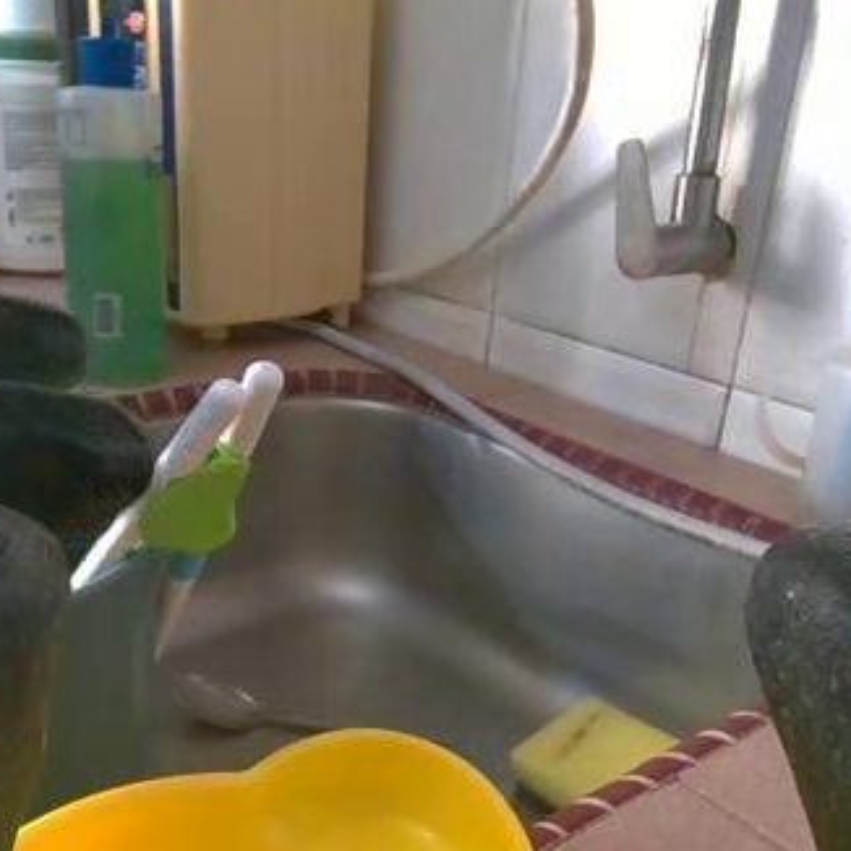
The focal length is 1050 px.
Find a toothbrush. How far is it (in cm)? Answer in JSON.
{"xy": [217, 413], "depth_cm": 20.0}
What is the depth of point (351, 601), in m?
0.71
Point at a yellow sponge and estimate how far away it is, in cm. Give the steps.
Position in the image: (593, 742)
Endpoints: (523, 784), (636, 719)
Span in pixels = √((636 - 523)² + (784 - 719)²) = 130 px
Actual span ≈ 7.2 cm
Depth = focal length × actual span / span in pixels = 1050 × 7.2 / 130 = 58.2 cm
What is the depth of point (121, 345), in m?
0.65
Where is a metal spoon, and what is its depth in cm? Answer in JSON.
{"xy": [223, 708], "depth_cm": 60.1}
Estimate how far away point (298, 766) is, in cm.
19.2
